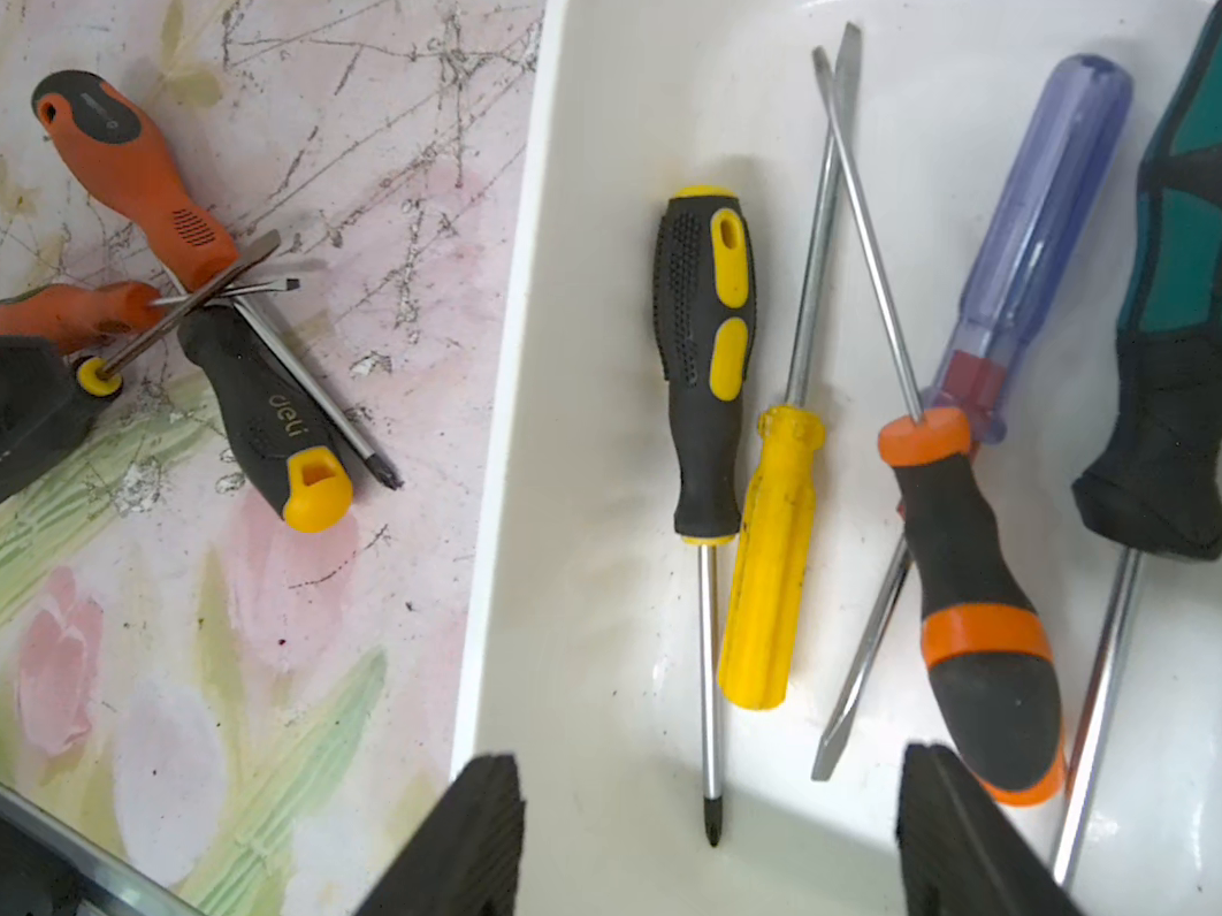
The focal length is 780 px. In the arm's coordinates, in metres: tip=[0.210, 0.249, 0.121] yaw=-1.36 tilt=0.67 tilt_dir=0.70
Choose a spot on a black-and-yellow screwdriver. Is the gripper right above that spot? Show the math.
Black-and-yellow screwdriver: at (703, 358)
Going straight down, the gripper lands at: (854, 618)
Gap right in the picture: about -0.032 m
Gap up in the picture: about 0.060 m
Picture right, in the arm's axes = (cos(yaw), sin(yaw)) = (cos(-1.36), sin(-1.36)) = (0.209, -0.978)
Picture up, in the arm's axes = (-sin(yaw), cos(yaw)) = (0.978, 0.209)
Move = gap right * picture right + gap up * picture up = -0.032 * (0.209, -0.978) + 0.060 * (0.978, 0.209) = (0.052, 0.044) m
Target = tip + move = (0.210, 0.249) + (0.052, 0.044) = (0.262, 0.293) m
Length of the move = sqrt(0.052^2 + 0.044^2) = 0.068 m
Lined up (within 0.02 m)? 0.068 >= 0.02, so no
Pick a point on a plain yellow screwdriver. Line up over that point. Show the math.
Plain yellow screwdriver: at (773, 564)
Going straight down, the gripper lands at: (854, 618)
Gap right in the picture: about -0.017 m
Gap up in the picture: about 0.013 m
Picture right, in the arm's axes = (cos(yaw), sin(yaw)) = (cos(-1.36), sin(-1.36)) = (0.209, -0.978)
Picture up, in the arm's axes = (-sin(yaw), cos(yaw)) = (0.978, 0.209)
Move = gap right * picture right + gap up * picture up = -0.017 * (0.209, -0.978) + 0.013 * (0.978, 0.209) = (0.009, 0.019) m
Target = tip + move = (0.210, 0.249) + (0.009, 0.019) = (0.219, 0.268) m
Length of the move = sqrt(0.009^2 + 0.019^2) = 0.021 m
Lined up before moving (within 0.02 m)? 0.021 >= 0.02, so no
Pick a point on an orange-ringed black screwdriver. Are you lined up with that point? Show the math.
Orange-ringed black screwdriver: at (974, 596)
Going straight down, the gripper lands at: (854, 618)
Gap right in the picture: about 0.030 m
Gap up in the picture: about 0.011 m
Picture right, in the arm's axes = (cos(yaw), sin(yaw)) = (cos(-1.36), sin(-1.36)) = (0.209, -0.978)
Picture up, in the arm's axes = (-sin(yaw), cos(yaw)) = (0.978, 0.209)
Move = gap right * picture right + gap up * picture up = 0.030 * (0.209, -0.978) + 0.011 * (0.978, 0.209) = (0.017, -0.027) m
Target = tip + move = (0.210, 0.249) + (0.017, -0.027) = (0.227, 0.222) m
Length of the move = sqrt(0.017^2 + (-0.027)^2) = 0.032 m
Lined up (within 0.02 m)? 0.032 >= 0.02, so no
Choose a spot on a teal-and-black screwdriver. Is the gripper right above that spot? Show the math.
Teal-and-black screwdriver: at (1211, 251)
Going straight down, the gripper lands at: (854, 618)
Gap right in the picture: about 0.074 m
Gap up in the picture: about 0.075 m
Picture right, in the arm's axes = (cos(yaw), sin(yaw)) = (cos(-1.36), sin(-1.36)) = (0.209, -0.978)
Picture up, in the arm's axes = (-sin(yaw), cos(yaw)) = (0.978, 0.209)
Move = gap right * picture right + gap up * picture up = 0.074 * (0.209, -0.978) + 0.075 * (0.978, 0.209) = (0.089, -0.057) m
Target = tip + move = (0.210, 0.249) + (0.089, -0.057) = (0.299, 0.192) m
Length of the move = sqrt(0.089^2 + (-0.057)^2) = 0.106 m
Lined up (within 0.02 m)? 0.106 >= 0.02, so no
